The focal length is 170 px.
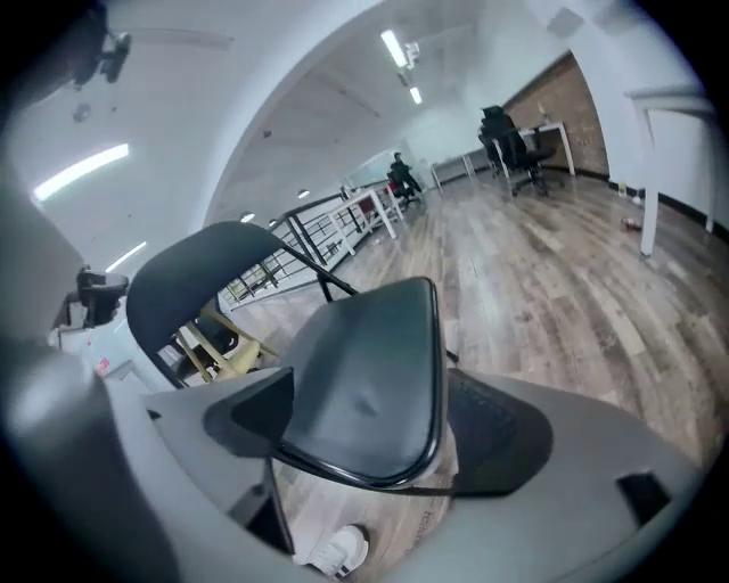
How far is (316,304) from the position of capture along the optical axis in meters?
1.89

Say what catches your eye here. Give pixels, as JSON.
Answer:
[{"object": "seat", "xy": [366, 376]}]

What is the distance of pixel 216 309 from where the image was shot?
42.06 inches
